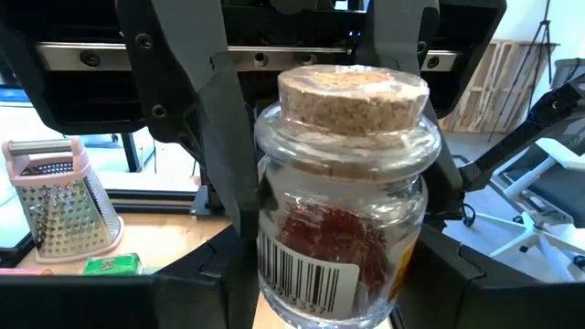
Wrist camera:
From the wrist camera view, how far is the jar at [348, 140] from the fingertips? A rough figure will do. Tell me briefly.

Around 6 centimeters to the jar.

